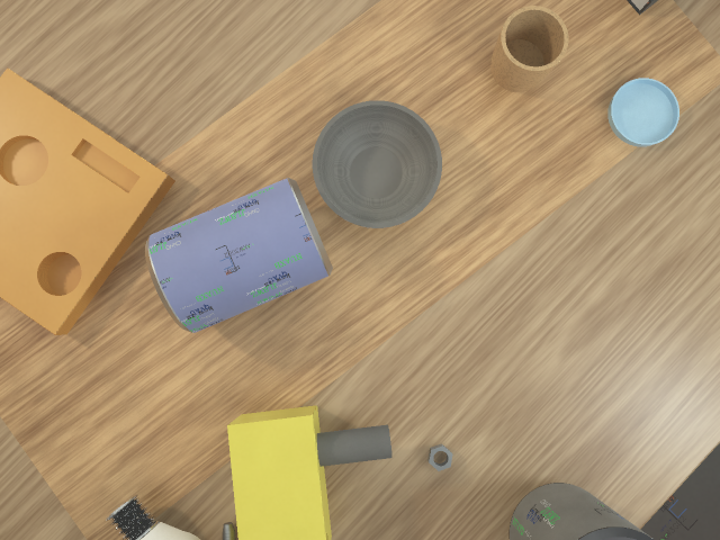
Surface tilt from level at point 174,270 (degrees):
2
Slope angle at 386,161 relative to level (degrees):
0
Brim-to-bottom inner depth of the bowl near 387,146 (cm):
2.7
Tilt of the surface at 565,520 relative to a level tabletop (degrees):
90
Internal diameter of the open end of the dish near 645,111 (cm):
5.0
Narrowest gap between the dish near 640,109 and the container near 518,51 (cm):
5.4
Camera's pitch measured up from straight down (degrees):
5
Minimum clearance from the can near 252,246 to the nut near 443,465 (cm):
14.7
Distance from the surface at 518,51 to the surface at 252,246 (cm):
25.7
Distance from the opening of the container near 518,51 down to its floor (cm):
4.2
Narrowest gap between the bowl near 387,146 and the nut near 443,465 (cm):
16.3
